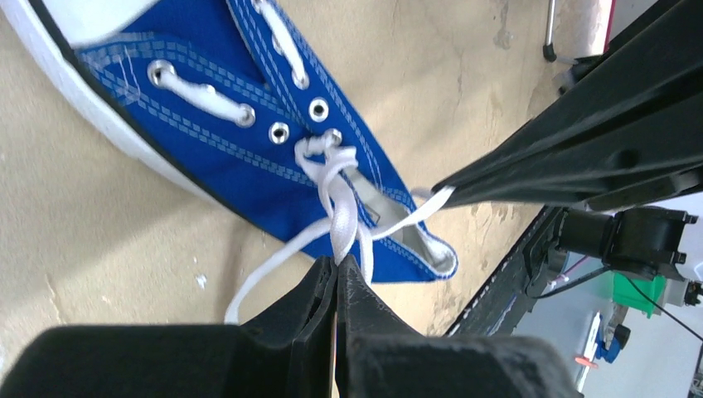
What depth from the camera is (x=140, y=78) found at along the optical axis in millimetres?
127

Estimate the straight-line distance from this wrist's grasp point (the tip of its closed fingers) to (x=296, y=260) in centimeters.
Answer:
9.0

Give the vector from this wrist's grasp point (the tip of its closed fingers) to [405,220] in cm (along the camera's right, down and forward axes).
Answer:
(3.1, -1.6, 2.3)

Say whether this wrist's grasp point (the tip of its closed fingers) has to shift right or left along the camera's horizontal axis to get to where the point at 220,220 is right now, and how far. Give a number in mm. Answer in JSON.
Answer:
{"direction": "left", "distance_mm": 66}

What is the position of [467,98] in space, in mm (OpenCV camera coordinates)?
(102, -96, 326)

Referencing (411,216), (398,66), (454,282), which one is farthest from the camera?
(454,282)

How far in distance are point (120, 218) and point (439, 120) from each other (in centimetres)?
24.2

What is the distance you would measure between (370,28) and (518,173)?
0.144 metres

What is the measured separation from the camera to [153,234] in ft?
0.562

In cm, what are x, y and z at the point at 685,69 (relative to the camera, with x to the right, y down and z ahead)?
(10.6, -4.3, 11.4)

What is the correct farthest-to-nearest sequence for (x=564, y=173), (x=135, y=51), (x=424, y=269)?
(x=424, y=269)
(x=564, y=173)
(x=135, y=51)

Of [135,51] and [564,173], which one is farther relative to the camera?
[564,173]

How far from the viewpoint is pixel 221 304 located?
20.2 cm

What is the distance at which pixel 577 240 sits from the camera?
48.7 cm

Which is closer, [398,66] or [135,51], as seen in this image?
[135,51]

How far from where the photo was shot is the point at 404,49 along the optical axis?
0.261m

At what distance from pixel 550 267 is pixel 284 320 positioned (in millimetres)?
538

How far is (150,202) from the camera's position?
0.168 meters

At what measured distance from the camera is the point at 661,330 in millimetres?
2195

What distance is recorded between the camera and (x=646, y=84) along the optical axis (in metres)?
0.123

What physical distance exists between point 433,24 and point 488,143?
14.0 centimetres

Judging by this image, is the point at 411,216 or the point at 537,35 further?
the point at 537,35

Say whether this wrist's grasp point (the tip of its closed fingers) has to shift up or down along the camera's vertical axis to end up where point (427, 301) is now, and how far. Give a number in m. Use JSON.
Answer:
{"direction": "down", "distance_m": 0.071}

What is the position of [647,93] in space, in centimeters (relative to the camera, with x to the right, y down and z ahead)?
(10.2, -3.8, 12.4)

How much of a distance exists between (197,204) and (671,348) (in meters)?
3.035

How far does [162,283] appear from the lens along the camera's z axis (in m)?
0.178

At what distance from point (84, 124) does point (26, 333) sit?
9.0 cm
